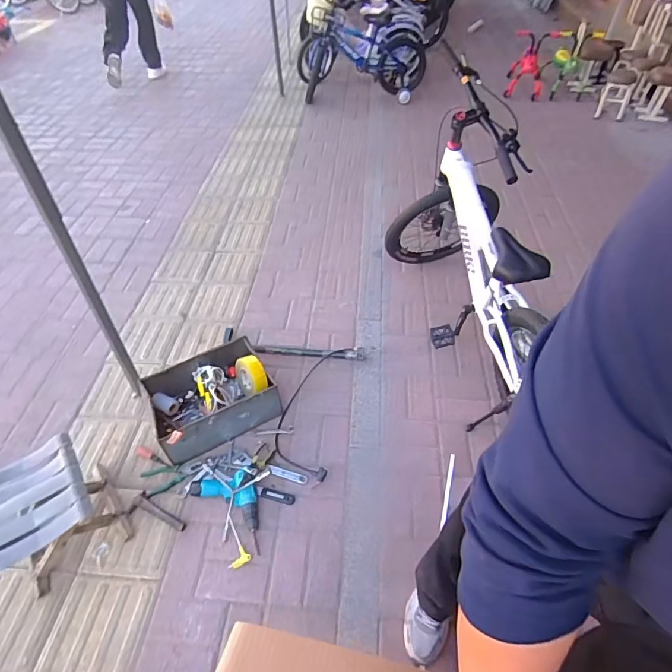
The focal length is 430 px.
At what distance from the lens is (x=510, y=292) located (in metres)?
1.301

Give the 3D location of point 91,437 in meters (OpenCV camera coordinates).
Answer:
(-0.842, 0.348, 1.484)

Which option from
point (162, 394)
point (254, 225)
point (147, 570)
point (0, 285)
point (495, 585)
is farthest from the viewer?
point (254, 225)

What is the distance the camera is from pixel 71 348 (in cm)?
175.2

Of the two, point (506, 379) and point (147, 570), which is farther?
point (506, 379)

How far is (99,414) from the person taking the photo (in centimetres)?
154.4

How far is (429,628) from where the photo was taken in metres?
1.077

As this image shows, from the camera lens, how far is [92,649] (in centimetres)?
107.9

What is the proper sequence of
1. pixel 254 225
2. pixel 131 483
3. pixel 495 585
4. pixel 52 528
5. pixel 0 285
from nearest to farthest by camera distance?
pixel 495 585
pixel 52 528
pixel 131 483
pixel 0 285
pixel 254 225

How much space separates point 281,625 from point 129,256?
5.646ft

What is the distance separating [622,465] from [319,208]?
7.512 ft

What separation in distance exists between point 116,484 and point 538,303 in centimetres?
180.7

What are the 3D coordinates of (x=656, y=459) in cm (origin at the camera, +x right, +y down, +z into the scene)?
(15.9, 6.2, 21.5)

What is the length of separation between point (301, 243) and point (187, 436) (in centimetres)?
123.4

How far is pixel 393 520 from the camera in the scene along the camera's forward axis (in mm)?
1303

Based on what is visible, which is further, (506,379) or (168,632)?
(506,379)

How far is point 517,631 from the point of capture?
12.78 inches

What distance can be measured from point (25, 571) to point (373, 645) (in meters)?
0.946

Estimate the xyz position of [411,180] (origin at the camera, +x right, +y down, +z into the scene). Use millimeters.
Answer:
(448, -922, 2555)

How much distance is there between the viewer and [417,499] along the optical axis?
1.344 meters

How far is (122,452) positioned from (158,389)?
23.1cm

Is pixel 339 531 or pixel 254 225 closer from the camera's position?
pixel 339 531

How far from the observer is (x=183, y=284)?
200.3 centimetres
